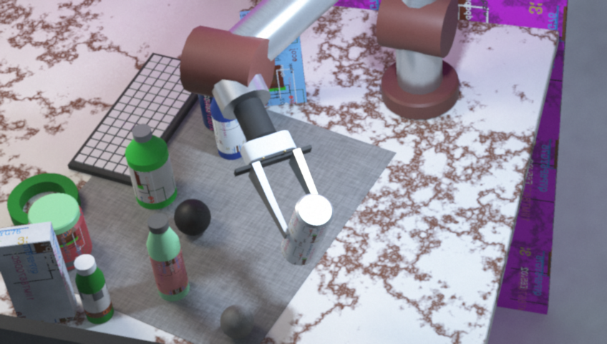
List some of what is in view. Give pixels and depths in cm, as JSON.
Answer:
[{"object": "bottle", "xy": [150, 169], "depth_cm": 214.7}, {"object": "ball", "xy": [237, 321], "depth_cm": 197.8}]

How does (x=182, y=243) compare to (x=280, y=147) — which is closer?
(x=280, y=147)

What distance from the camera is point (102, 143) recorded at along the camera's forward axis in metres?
2.306

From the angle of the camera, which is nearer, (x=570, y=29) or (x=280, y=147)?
(x=280, y=147)

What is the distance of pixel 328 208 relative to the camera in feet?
6.116

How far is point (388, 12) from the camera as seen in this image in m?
2.200

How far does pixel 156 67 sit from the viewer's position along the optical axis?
2.432 m

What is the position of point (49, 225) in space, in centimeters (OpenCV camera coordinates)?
(-36.4, 7.6, 195.6)

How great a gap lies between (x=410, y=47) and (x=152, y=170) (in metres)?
0.461

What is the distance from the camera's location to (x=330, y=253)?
211.5 cm

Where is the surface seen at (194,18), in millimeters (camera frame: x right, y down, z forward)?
(-203, -285, 2548)

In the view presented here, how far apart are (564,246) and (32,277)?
151.9 centimetres

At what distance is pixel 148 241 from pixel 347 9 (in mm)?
730

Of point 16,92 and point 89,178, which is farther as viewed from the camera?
point 16,92

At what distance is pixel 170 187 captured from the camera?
219.9cm

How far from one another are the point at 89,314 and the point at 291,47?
0.564m

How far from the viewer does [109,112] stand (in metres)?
2.364

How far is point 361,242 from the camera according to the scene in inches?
83.65
